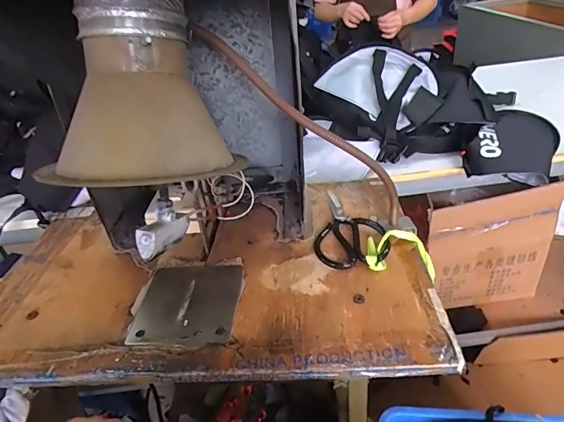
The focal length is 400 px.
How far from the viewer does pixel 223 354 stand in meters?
0.443

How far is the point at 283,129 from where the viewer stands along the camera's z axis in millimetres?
702

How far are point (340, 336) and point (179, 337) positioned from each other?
0.188 meters

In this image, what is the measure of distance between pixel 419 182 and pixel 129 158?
0.585 metres

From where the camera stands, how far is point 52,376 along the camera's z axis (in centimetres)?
44.1

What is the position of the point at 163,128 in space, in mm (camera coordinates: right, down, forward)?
(-128, -90, 429)

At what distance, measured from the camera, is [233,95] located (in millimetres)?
665

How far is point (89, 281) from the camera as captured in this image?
566 millimetres

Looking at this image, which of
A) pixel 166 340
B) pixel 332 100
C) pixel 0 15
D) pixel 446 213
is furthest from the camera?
pixel 446 213

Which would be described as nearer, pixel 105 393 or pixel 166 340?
pixel 166 340

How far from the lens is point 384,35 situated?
60.86 inches

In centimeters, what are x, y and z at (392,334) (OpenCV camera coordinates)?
(12.3, 13.8, 44.2)

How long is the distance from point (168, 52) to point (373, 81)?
0.562 metres

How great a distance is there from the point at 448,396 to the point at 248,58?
1.072m

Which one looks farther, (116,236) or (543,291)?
(543,291)

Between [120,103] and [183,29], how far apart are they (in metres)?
0.104

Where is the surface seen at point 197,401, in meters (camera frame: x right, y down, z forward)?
(-0.247, 0.557, 1.159)

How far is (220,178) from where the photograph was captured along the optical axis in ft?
2.137

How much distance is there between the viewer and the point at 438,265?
3.679 ft

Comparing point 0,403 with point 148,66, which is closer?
point 148,66

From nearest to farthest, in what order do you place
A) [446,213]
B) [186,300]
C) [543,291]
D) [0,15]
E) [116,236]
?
1. [0,15]
2. [186,300]
3. [116,236]
4. [446,213]
5. [543,291]

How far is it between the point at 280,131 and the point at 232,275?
0.286 m

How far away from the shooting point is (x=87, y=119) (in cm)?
39.3
